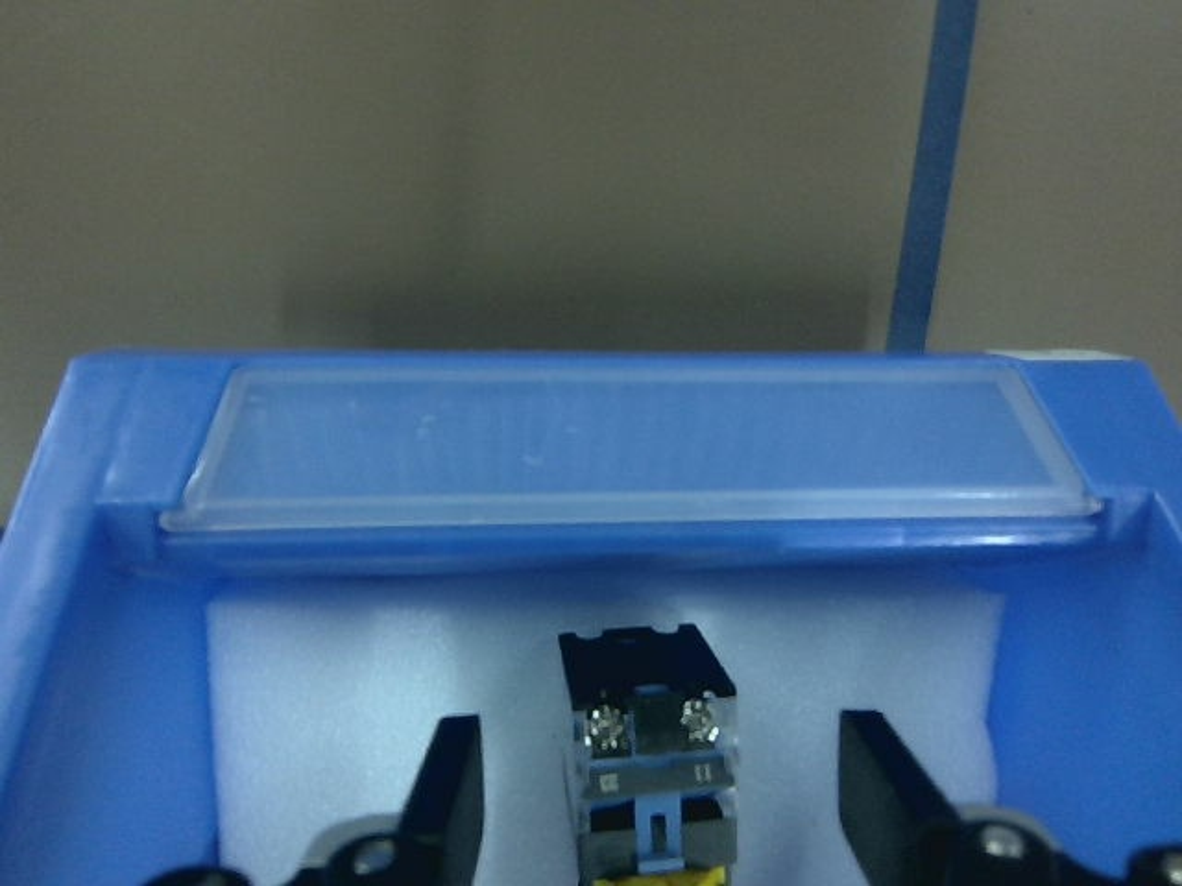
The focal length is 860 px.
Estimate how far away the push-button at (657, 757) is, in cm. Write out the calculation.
Physical size ≈ 3.1 cm
Edges: (568, 762), (736, 753)
Apparent size = √((736 - 568)² + (762 - 753)²) = 168 px
Depth = focal length · physical size / apparent size = 860 · 3.1 / 168 = 15.9 cm
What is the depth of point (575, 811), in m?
0.164
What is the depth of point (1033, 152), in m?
0.209
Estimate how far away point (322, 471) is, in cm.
13.8
